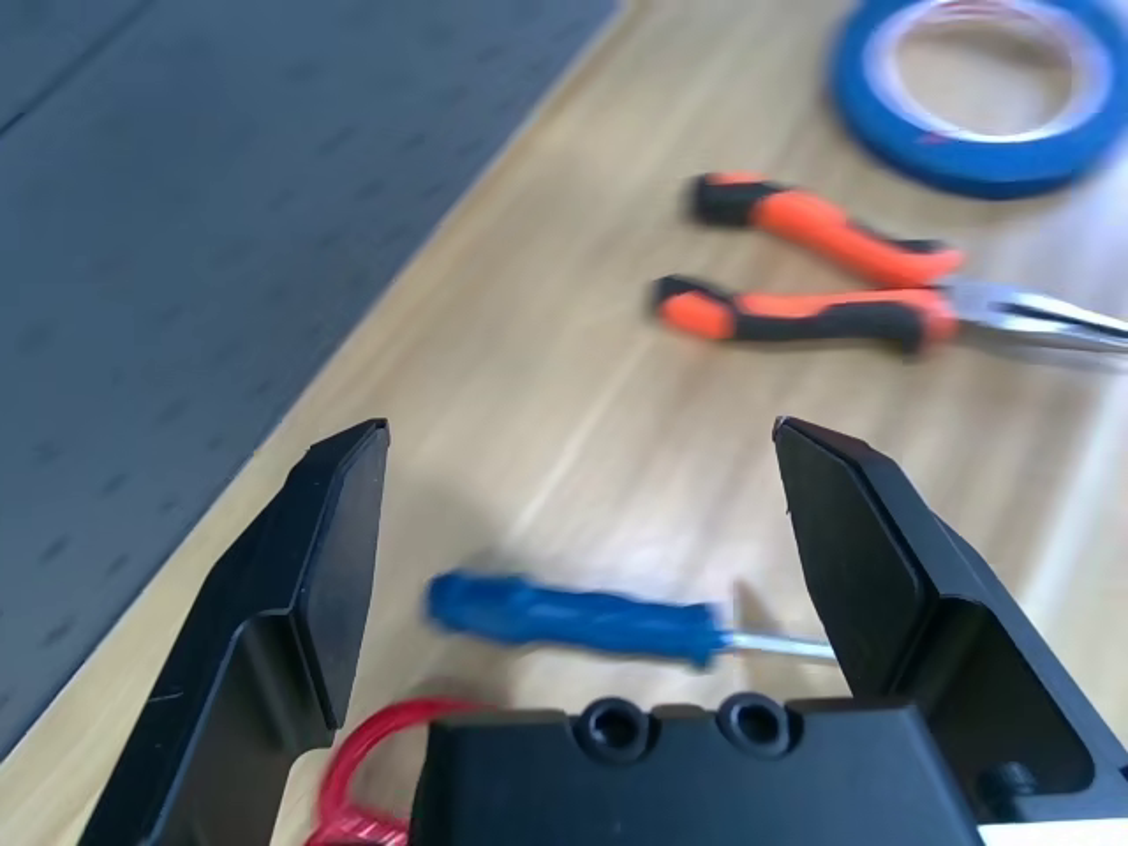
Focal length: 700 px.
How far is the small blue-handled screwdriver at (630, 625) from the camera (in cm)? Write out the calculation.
True span ≈ 1.6 cm
Edges: (626, 654), (635, 600)
Span in the image = √((635 - 626)² + (654 - 600)²) = 55 px
Depth = focal length · true span / span in the image = 700 · 1.6 / 55 = 20.4 cm
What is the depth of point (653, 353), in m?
0.27
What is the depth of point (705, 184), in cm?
27.9
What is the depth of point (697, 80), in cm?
31.4
